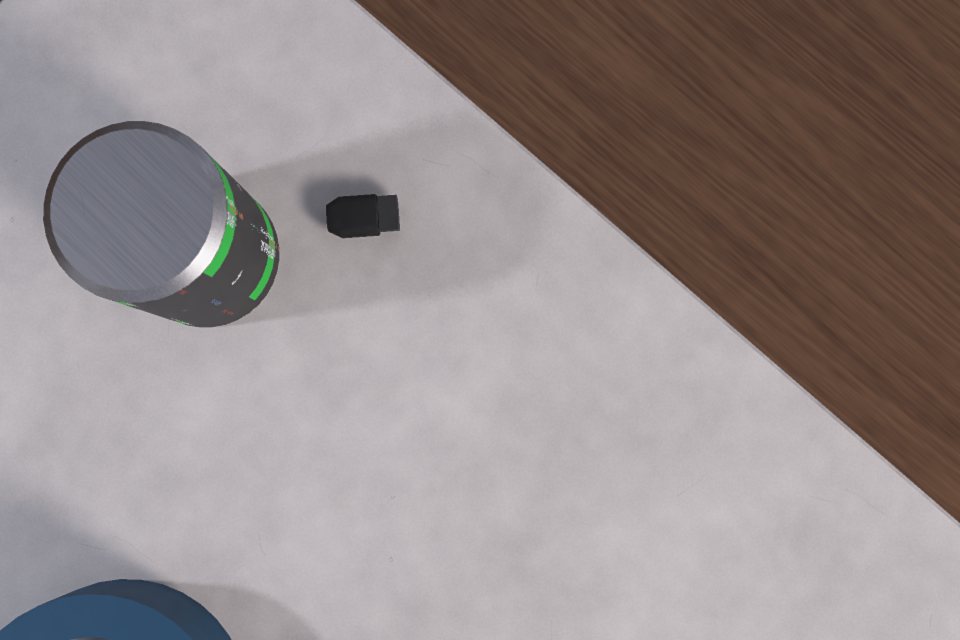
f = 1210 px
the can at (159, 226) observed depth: 42.8 cm
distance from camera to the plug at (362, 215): 53.8 cm
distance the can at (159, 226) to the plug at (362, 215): 12.7 cm
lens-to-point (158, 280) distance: 42.6 cm
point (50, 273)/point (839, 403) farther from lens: Point (839, 403)
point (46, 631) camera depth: 48.8 cm
